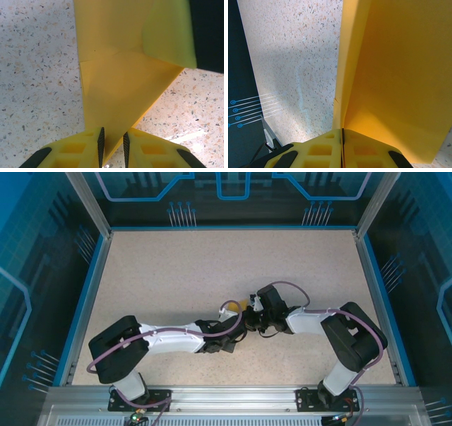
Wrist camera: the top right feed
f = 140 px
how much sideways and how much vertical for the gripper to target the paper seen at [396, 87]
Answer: 0.035 meters right and 0.032 meters up.
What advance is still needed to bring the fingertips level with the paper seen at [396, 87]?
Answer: About 0.011 meters, forward only.
